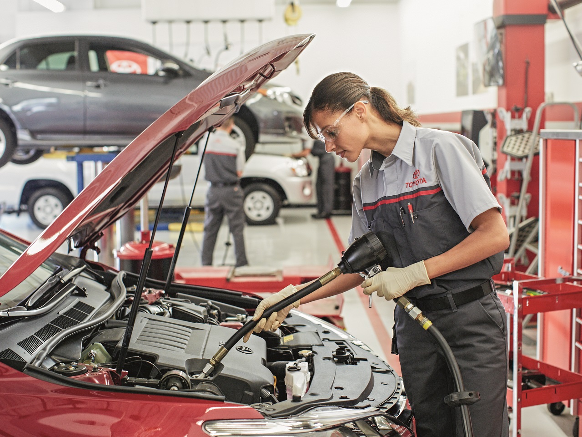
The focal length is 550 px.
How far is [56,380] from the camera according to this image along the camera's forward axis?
1.35 meters

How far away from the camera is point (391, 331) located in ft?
15.0

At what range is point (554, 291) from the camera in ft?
9.10

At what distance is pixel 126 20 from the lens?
39.7 ft

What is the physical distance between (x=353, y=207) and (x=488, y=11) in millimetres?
6324

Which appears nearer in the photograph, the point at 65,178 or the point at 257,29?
the point at 65,178

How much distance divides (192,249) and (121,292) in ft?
19.9

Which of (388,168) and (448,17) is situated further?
(448,17)

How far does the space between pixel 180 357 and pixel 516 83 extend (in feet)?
14.7

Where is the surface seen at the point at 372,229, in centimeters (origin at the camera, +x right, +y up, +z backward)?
(26, -3, -180)

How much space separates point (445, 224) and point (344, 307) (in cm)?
367

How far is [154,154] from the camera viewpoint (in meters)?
1.81

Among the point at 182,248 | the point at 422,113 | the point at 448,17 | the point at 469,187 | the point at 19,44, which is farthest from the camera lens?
the point at 422,113

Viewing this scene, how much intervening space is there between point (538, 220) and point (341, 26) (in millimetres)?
8721

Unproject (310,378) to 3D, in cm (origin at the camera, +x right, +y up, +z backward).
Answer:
(6, -51, -175)

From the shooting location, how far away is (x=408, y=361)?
1789 mm

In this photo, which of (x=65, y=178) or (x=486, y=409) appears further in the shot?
(x=65, y=178)

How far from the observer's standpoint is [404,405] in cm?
170

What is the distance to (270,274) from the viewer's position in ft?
13.8

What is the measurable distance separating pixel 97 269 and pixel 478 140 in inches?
155

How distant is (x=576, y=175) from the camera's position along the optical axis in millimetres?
2965

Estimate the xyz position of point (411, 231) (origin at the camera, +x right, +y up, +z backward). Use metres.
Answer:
(0.36, -0.04, -1.68)

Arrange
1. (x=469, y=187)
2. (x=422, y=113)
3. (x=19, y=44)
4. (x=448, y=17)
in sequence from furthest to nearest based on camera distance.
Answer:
(x=422, y=113)
(x=448, y=17)
(x=19, y=44)
(x=469, y=187)
